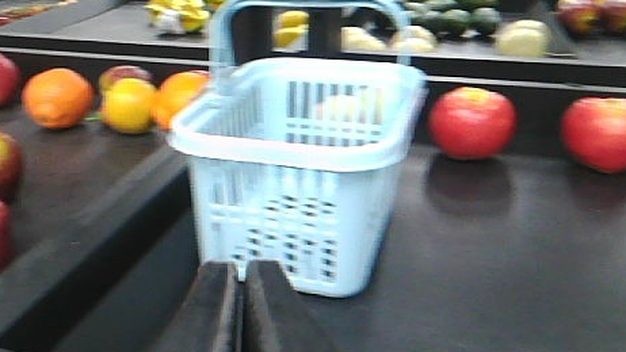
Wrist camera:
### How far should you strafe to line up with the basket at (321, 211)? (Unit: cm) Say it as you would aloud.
Right seven centimetres.

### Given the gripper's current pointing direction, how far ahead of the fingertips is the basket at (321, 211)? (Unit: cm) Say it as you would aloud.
Thirty-nine centimetres.

